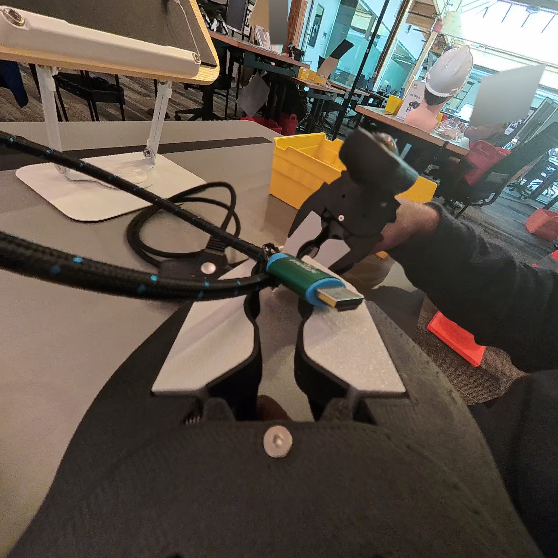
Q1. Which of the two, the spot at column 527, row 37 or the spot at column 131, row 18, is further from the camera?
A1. The spot at column 527, row 37.

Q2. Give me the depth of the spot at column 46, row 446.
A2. 5.9 inches.

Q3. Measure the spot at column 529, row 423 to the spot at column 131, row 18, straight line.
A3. 22.1 inches.

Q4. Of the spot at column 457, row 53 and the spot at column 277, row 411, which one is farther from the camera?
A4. The spot at column 457, row 53.

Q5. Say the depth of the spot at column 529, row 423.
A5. 7.1 inches.

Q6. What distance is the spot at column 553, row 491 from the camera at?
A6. 5.6 inches.

